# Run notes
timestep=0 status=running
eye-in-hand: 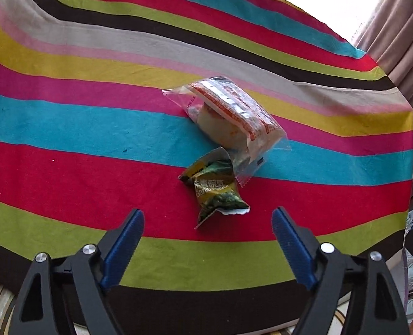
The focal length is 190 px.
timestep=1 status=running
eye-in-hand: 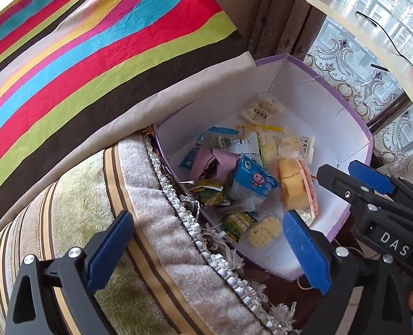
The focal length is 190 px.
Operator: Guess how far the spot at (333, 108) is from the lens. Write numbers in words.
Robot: thirty centimetres
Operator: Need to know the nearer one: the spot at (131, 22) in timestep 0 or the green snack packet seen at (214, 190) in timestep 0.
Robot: the green snack packet seen at (214, 190) in timestep 0
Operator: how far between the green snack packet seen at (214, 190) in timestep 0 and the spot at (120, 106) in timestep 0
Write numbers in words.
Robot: fifteen centimetres
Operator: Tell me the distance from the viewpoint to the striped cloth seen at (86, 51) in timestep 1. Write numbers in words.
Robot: twenty-two centimetres
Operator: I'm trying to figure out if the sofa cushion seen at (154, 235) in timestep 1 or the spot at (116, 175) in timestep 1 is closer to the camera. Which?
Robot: the sofa cushion seen at (154, 235) in timestep 1
